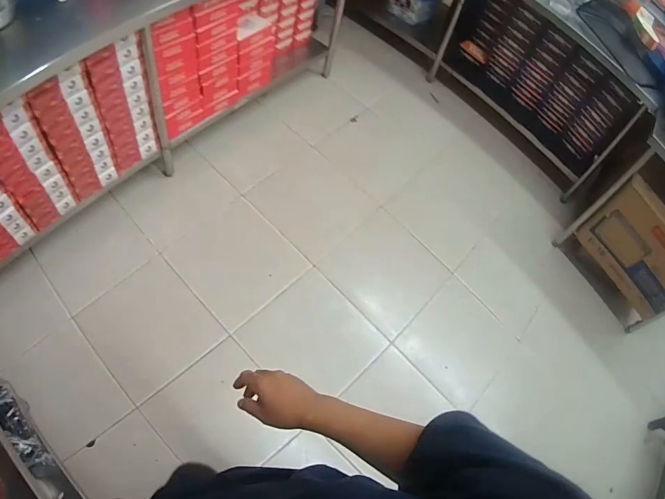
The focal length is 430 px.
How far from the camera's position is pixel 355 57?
2171 mm

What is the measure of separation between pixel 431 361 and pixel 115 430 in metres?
1.123

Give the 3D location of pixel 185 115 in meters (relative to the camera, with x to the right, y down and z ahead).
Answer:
(-0.524, -0.489, 1.453)

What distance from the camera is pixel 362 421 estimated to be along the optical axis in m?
0.450

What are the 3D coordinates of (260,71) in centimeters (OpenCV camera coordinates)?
(-27.2, -71.9, 163.2)

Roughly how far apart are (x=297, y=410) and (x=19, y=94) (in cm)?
99.0

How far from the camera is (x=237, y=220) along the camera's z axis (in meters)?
1.593

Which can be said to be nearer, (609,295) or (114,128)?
(114,128)

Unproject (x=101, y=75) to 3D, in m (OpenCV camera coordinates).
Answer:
(-0.634, -0.493, 1.022)

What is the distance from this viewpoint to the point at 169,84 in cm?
128.4

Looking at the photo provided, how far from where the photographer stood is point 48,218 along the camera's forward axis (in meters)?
1.221

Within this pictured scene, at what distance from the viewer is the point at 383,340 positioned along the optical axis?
5.053ft

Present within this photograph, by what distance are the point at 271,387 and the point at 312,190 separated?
1.287 metres

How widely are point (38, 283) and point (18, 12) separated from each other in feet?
3.057

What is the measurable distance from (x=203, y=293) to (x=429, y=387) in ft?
2.932

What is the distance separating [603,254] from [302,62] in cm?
164.5

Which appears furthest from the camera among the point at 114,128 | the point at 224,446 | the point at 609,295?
the point at 609,295

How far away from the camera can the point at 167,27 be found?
1.092 m

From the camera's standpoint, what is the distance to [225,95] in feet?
5.051

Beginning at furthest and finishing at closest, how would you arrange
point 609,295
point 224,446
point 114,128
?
1. point 609,295
2. point 224,446
3. point 114,128

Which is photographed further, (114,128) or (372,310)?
(372,310)

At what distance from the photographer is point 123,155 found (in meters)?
1.335
